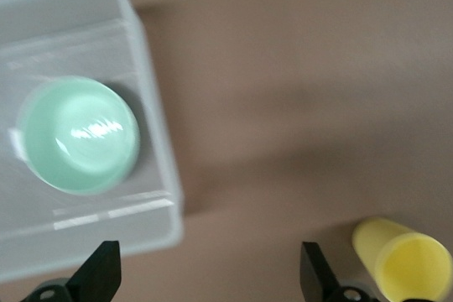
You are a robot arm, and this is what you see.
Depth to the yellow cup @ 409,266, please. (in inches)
14.0

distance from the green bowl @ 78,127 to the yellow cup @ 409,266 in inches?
16.0

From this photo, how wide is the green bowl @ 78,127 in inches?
4.8

